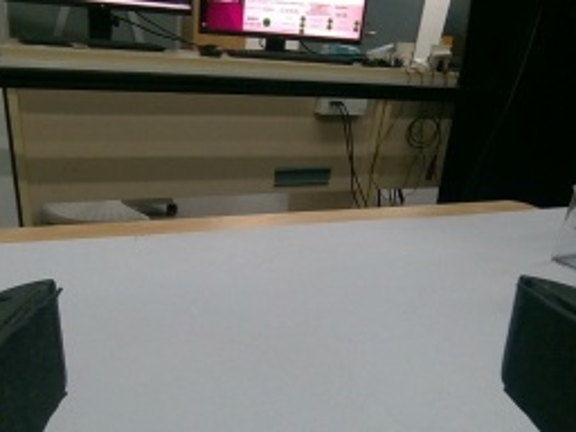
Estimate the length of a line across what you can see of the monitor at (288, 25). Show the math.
Actual size ≈ 61.2 cm
Opposite edges: (199, 25), (363, 25)
Size in pixels = 363 - 199 = 164 px
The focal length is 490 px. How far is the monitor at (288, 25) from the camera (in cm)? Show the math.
Depth = focal length · actual size / size in pixels = 490 · 61.2 / 164 = 182.9 cm
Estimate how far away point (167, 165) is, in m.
1.52
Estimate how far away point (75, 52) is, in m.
1.29
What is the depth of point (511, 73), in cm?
131.2
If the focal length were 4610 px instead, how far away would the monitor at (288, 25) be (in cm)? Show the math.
Depth = focal length · actual size / size in pixels = 4610 · 61.2 / 164 = 1720.3 cm
